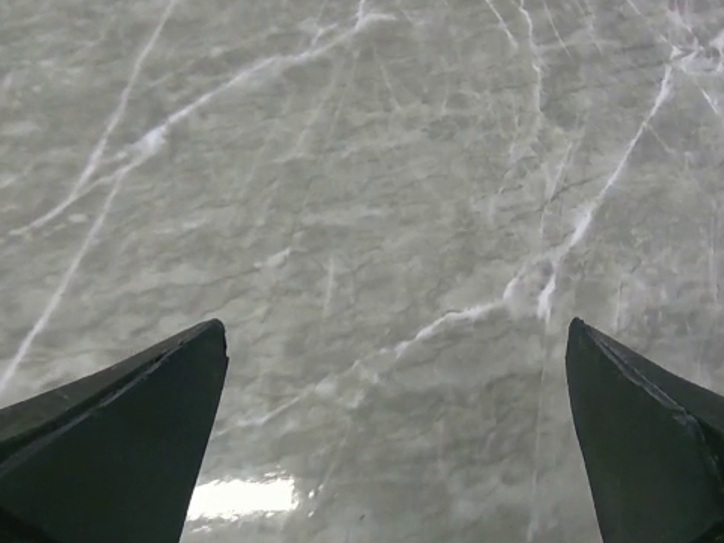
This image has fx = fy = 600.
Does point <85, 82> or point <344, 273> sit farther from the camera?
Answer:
point <85, 82>
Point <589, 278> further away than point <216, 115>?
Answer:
no
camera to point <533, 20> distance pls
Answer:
about 32.4 cm
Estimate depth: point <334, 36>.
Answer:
about 33.6 cm
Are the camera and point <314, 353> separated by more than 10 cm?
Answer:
yes
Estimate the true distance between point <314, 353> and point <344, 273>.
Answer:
about 3.9 cm
